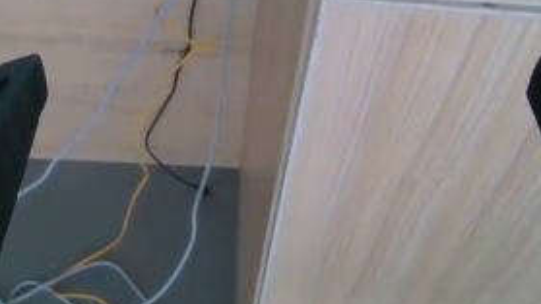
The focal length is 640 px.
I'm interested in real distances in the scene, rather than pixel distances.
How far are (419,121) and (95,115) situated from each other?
88.2cm

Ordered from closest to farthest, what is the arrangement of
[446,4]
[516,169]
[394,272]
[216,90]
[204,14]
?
[446,4]
[516,169]
[394,272]
[204,14]
[216,90]

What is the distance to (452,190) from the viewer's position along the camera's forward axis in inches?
18.27

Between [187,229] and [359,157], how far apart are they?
811 mm

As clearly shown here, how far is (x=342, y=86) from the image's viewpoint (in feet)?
1.254

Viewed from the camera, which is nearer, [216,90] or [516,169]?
[516,169]

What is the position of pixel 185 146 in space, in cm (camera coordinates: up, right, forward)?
(0.4, -16.1, 124.0)

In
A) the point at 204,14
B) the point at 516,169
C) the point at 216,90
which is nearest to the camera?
the point at 516,169

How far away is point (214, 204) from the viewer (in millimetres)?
1237

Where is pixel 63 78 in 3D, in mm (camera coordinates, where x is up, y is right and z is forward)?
(121, -357, 1120)

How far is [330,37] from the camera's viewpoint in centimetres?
35.2

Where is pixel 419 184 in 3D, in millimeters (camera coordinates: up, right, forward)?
(-24, 101, 458)

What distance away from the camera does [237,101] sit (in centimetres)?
114.7

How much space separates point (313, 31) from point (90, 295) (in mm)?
898

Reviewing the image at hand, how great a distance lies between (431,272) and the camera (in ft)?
1.821

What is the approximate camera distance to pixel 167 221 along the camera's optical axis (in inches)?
47.72

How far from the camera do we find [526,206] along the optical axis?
1.562 ft

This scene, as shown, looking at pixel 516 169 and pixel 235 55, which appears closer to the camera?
pixel 516 169

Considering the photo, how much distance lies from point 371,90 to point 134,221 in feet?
2.933

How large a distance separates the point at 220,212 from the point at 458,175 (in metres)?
0.817

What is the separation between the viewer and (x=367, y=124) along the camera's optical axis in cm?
41.0

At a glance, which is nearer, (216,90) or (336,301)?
(336,301)

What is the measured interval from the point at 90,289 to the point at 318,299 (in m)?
0.647
